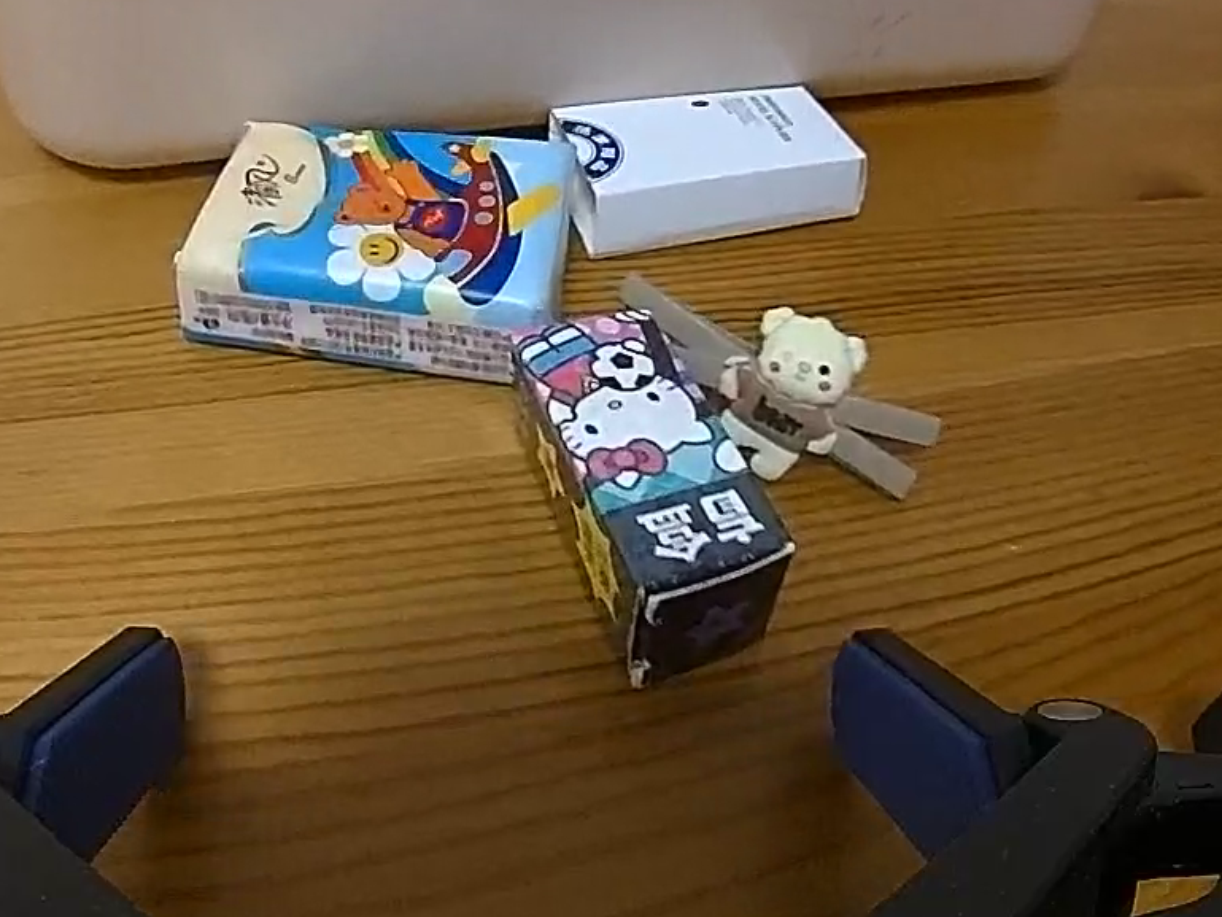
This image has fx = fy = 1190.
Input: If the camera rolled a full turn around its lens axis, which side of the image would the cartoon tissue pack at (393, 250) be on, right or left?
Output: left
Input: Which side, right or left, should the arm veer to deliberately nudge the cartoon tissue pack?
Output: left
